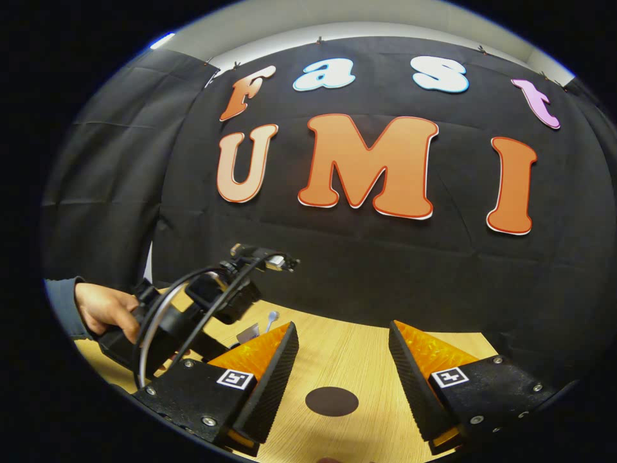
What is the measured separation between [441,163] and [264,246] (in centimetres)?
57.4

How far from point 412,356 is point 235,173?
29.20 inches

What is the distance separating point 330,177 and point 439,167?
28.1 cm

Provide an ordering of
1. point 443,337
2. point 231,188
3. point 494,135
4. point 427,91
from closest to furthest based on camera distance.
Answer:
point 494,135 < point 427,91 < point 443,337 < point 231,188

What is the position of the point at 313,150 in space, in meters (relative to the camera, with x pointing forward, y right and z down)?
(0.531, 0.008, -0.257)

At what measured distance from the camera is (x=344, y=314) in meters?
0.569

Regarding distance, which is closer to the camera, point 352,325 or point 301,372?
point 301,372

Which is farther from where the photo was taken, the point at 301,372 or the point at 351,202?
the point at 351,202

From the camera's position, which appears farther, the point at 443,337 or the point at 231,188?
the point at 231,188

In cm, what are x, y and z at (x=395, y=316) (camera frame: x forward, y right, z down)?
(50.1, 24.2, 27.9)

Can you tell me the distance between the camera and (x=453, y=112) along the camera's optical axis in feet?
1.143

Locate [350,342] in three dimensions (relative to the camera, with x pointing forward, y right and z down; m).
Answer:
(0.462, 0.101, 0.335)

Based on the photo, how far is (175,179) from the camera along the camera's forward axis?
0.810 meters

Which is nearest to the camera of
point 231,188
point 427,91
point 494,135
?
point 494,135

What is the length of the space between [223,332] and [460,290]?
64.2 centimetres

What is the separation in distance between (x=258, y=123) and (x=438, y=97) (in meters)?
0.586

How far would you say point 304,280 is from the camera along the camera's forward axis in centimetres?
60.3

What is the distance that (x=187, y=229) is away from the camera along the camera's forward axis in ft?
2.641

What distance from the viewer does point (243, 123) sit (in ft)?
2.136

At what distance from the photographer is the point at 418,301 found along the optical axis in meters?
0.465

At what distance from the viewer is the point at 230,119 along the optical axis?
0.685 metres

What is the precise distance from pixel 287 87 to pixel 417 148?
0.525 metres

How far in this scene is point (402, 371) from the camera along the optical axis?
0.083 meters
